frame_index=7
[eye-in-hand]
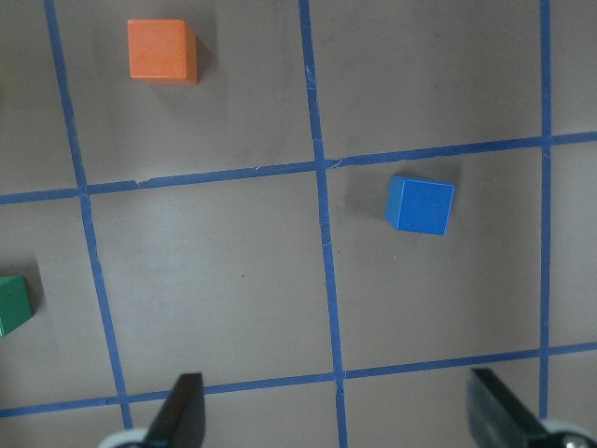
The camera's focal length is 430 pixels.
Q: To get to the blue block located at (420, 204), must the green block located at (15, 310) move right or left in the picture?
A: right
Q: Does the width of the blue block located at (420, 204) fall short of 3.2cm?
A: no
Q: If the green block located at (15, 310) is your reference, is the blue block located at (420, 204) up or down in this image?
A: up
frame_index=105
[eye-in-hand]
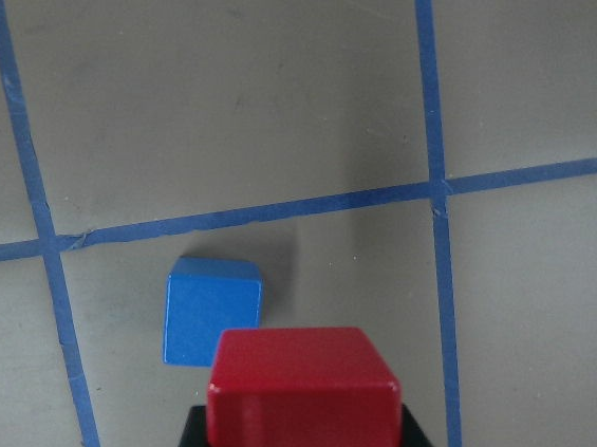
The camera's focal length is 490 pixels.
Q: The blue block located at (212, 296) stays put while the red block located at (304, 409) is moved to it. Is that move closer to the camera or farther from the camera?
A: farther
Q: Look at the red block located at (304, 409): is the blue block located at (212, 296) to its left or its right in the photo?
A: left
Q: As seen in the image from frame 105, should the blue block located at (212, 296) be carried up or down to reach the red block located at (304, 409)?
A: down
